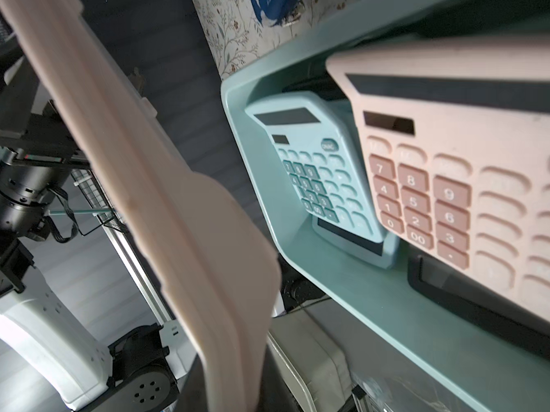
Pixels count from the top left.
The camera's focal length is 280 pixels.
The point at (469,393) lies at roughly 18.6 cm from the camera.
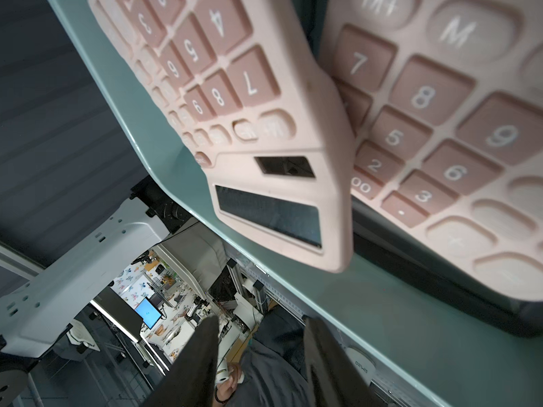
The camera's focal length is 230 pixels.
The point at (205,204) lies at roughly 19.1 cm from the camera.
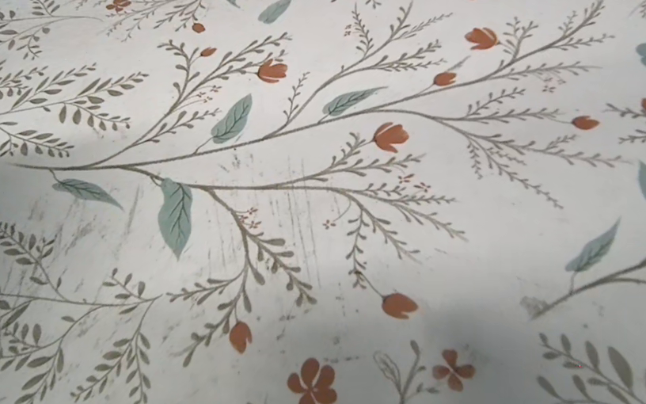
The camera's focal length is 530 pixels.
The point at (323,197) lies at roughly 23.3 cm from the camera.
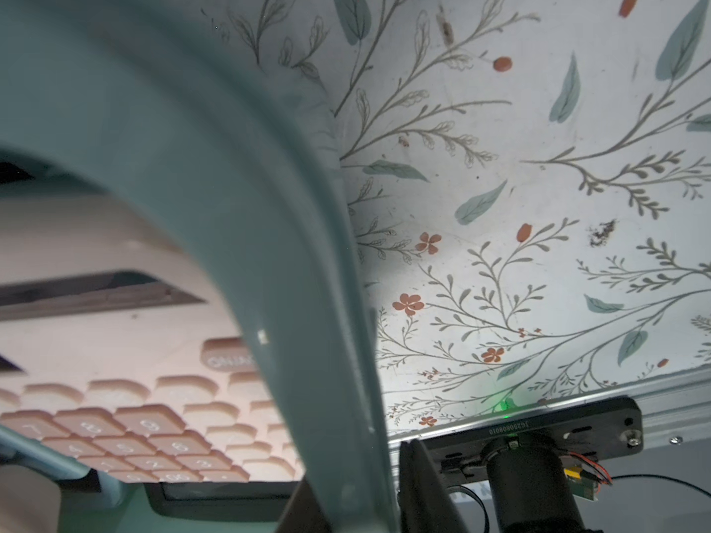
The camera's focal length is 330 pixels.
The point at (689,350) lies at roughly 22.9 cm from the camera.
